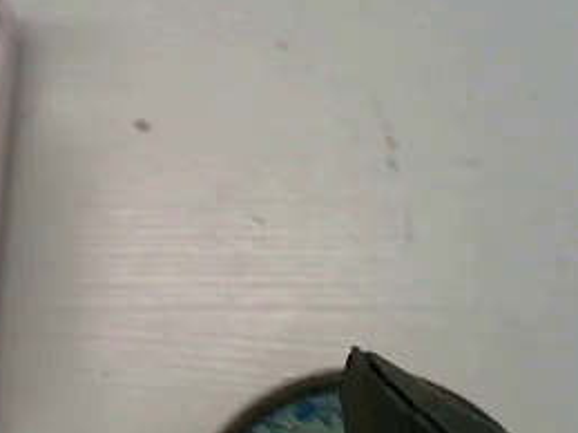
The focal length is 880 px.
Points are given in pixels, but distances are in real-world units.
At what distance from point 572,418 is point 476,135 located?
12.5 centimetres

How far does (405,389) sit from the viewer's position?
127 mm

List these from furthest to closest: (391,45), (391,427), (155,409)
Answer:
(391,45) → (155,409) → (391,427)

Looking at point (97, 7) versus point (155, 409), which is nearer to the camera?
point (155, 409)

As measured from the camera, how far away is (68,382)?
1.220 ft

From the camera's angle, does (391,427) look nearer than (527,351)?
Yes

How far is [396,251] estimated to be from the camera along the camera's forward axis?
387 mm

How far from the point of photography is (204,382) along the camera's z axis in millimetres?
373

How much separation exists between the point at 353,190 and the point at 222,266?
6.6 centimetres

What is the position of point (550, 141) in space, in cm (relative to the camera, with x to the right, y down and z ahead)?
(10.9, -3.1, 39.8)

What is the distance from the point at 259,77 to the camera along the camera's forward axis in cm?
40.1

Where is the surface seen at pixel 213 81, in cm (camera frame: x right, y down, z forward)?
(-3.5, -6.1, 40.0)

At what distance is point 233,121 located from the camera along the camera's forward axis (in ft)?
1.302

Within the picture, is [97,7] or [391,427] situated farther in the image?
[97,7]

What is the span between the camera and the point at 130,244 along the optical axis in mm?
384

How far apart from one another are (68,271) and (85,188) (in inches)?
1.51

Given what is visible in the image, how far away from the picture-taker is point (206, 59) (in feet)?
1.320

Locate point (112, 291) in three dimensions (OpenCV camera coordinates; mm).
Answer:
(-78, 33, 380)

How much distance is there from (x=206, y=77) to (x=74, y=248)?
9.8 centimetres

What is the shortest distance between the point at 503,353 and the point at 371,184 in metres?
0.090

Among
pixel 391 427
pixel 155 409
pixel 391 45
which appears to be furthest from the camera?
pixel 391 45

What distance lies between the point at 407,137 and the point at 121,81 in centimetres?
13.0

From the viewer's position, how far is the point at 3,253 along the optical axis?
1.254ft
